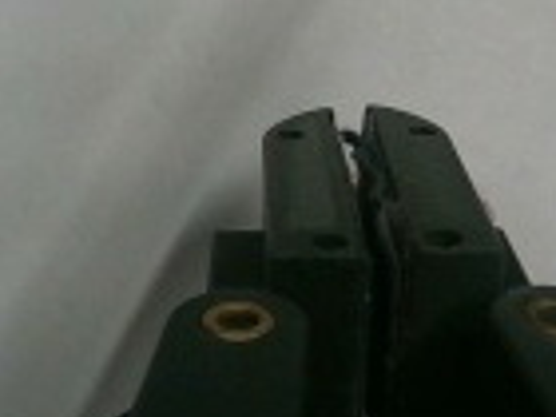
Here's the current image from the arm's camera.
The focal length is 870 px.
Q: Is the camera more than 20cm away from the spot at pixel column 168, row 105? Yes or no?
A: no
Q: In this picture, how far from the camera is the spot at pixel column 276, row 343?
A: 7.0cm
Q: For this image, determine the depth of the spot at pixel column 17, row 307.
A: 11.0cm
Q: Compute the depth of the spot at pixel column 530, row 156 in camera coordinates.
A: 12.1cm
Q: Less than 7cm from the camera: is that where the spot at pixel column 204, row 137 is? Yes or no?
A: no
